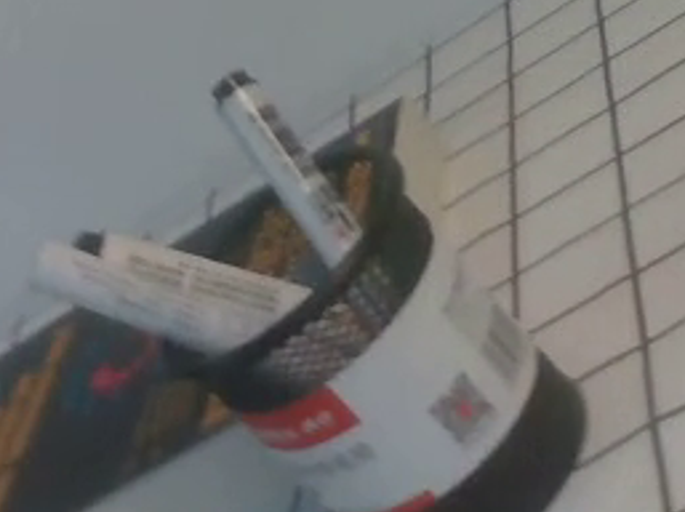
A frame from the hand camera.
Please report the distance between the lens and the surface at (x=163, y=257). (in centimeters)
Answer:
Around 48.2 cm.
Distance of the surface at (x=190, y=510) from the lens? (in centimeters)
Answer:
Somewhere near 59.0 cm.
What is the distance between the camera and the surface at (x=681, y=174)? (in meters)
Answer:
0.555 m or so.
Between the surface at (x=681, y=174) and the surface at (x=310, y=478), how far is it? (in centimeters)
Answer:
Estimated: 17.9 cm.
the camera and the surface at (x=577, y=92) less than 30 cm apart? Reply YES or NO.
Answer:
NO
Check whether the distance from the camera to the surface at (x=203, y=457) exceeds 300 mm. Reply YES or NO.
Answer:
YES
